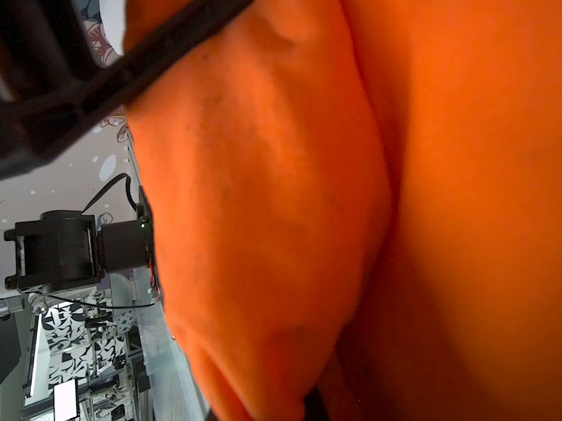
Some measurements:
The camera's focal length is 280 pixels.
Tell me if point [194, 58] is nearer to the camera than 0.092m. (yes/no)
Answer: yes
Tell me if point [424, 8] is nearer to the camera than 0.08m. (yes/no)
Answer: yes
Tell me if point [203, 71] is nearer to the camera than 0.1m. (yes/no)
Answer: yes
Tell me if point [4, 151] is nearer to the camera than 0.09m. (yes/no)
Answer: yes
